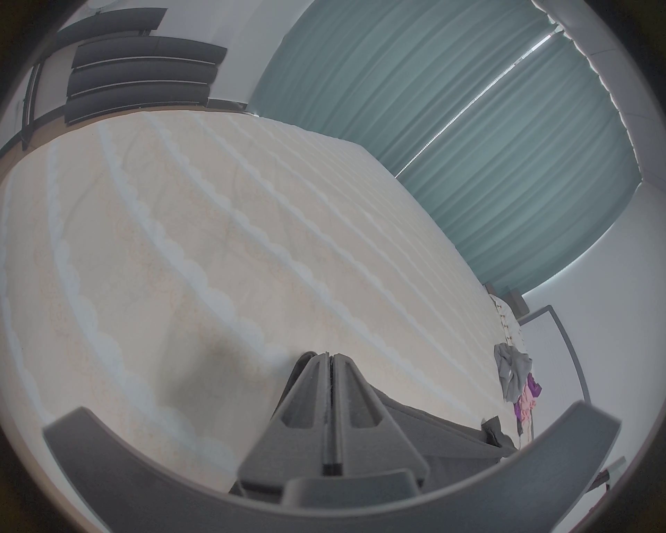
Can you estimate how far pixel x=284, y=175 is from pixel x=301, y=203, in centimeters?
Somewhere around 6.8 centimeters.
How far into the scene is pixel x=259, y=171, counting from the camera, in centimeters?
Roughly 23.7 centimeters.
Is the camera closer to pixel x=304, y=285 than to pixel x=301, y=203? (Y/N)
Y
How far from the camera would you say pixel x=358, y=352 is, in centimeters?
That's 17.2 centimeters.
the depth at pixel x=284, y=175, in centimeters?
Roughly 27.0 centimeters.
